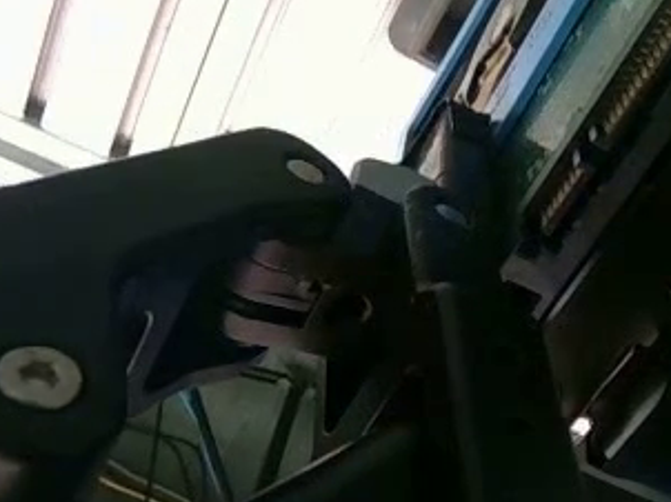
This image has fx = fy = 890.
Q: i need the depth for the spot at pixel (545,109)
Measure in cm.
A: Estimated at 14.1cm.
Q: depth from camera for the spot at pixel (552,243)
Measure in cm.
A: Around 12.3cm.
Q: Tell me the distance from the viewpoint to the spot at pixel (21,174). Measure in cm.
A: Around 43.7cm.
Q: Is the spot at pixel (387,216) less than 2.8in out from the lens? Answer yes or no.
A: no
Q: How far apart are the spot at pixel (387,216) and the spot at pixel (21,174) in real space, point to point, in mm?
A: About 356mm, straight-line.
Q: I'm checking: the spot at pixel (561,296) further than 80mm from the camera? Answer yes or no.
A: yes
